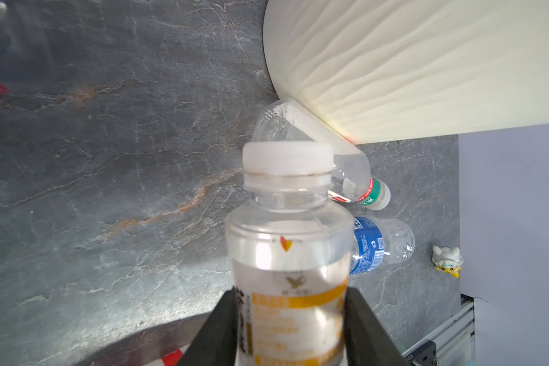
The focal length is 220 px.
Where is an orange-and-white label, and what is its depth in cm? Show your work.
Pixel: (295, 328)
Edges: (239, 318), (343, 316)
Size in the image = sqrt((343 - 239)^2 + (318 - 316)^2) = 104 px
True size ≈ 3.9 cm
Distance = focal length * true size / size in the image = 220 * 3.9 / 104 = 8.2 cm
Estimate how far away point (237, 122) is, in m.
0.235
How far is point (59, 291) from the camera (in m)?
0.160
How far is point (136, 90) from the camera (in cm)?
18.8
